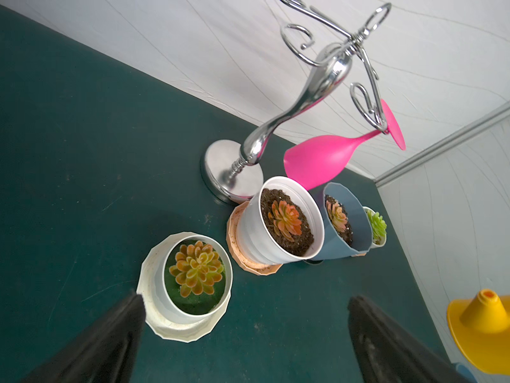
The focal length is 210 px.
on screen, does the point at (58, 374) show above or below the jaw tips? The point at (58, 374) appears below the jaw tips in the photo.
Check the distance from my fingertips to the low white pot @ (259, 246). The distance from the fingertips to the low white pot @ (259, 246) is 23.0 cm.
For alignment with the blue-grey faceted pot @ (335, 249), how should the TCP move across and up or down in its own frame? Aligning the claw with the blue-grey faceted pot @ (335, 249) in the tool frame takes 16.0 cm right and 18.3 cm down.
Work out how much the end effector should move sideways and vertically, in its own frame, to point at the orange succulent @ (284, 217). In gripper coordinates, pointing the fingers straight at the orange succulent @ (284, 217) calls for a shift of 6.0 cm right and 10.7 cm down.
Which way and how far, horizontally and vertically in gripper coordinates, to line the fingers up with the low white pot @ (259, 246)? To line the gripper up with the low white pot @ (259, 246) in its own frame, it should move 1.9 cm right and 13.4 cm down.
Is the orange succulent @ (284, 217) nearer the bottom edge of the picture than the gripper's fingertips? No.
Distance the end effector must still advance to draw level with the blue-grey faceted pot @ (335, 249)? For the fingertips to be even with the blue-grey faceted pot @ (335, 249), the arm must advance 23.3 cm.
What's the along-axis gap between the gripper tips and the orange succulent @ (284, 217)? Along the gripper's pointing direction, the orange succulent @ (284, 217) lies ahead of the fingertips by 21.7 cm.
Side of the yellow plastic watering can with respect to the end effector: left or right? The yellow plastic watering can is positioned to the gripper's right.
